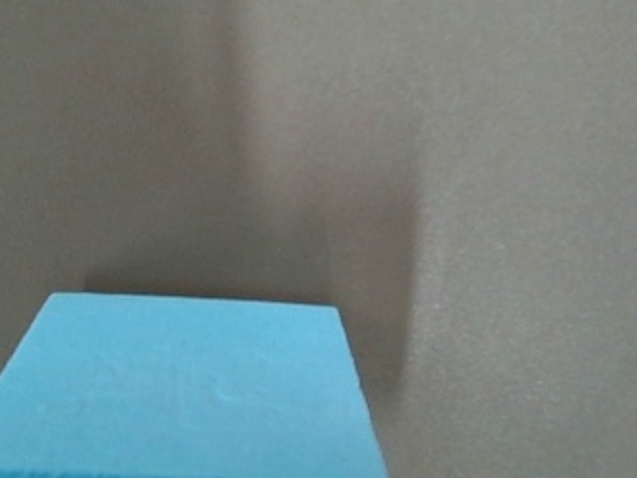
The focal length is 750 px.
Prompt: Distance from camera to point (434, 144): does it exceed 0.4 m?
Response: No

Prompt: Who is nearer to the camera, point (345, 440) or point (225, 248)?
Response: Point (345, 440)

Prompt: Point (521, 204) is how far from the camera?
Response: 0.154 m

